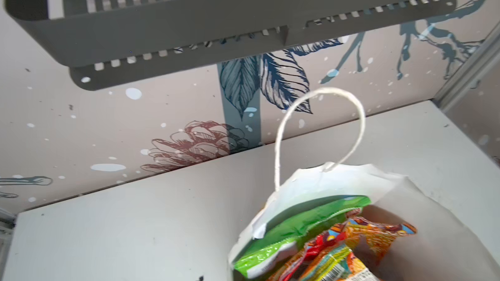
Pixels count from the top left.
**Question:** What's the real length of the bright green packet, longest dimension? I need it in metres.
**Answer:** about 0.158 m

